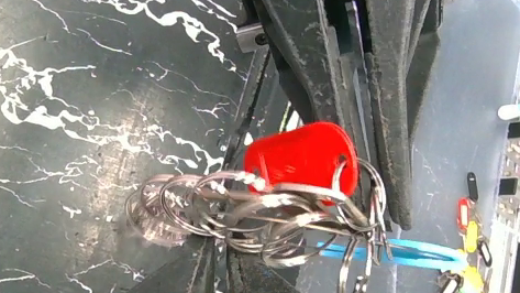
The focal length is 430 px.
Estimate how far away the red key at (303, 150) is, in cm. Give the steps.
Real size ~ 1.6 cm
Opposite edges: (299, 183), (307, 123)
Apparent size = sqrt((307 - 299)**2 + (183 - 123)**2) = 61 px
Distance from the camera = focal length * real size / apparent size = 430 * 1.6 / 61 = 11.3 cm
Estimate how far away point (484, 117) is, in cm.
72.4
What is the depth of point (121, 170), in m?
0.408
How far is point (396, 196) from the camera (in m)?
0.110
